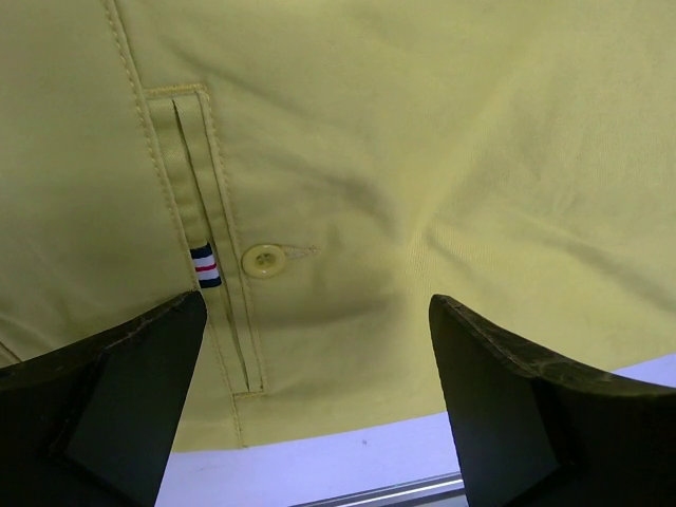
- left or right from the fingertips to the button at 262,259: left
- the button at 262,259 along-axis offset from the fingertips: 1.3 cm
